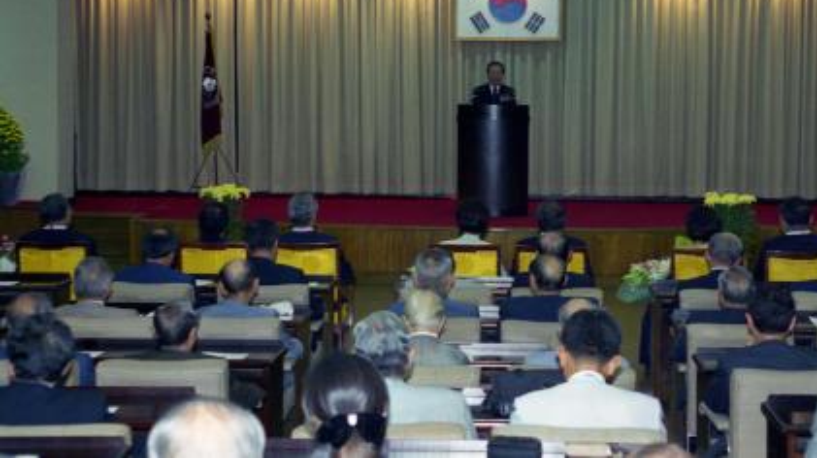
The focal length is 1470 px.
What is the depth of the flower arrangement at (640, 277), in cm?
959.4
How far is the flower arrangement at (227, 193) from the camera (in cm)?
1034.4
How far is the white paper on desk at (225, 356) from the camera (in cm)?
536.7
